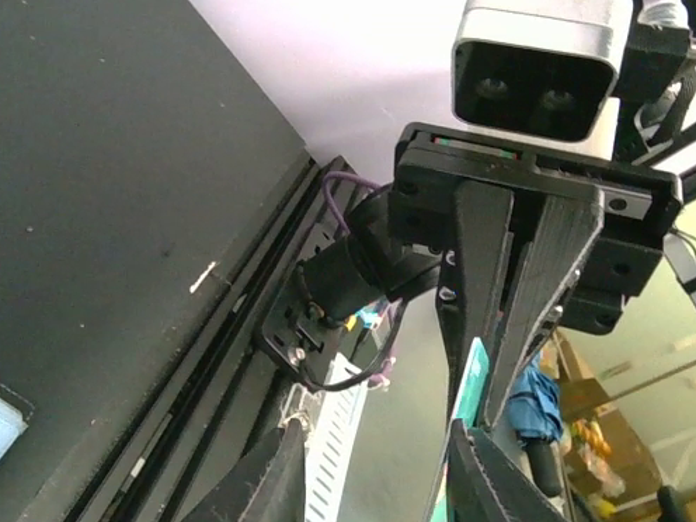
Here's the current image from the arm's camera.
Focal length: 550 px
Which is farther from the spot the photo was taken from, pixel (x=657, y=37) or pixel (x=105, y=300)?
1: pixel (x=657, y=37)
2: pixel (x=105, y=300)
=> 2
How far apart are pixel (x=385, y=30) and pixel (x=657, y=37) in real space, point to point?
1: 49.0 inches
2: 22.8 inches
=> 2
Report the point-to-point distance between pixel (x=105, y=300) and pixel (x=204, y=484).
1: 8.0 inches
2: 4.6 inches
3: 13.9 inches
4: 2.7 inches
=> 2
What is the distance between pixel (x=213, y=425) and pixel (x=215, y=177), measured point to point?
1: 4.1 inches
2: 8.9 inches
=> 2
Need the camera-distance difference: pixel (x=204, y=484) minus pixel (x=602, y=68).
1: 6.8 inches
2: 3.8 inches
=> 1
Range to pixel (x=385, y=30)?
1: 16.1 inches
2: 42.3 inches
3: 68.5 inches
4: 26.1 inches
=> 4
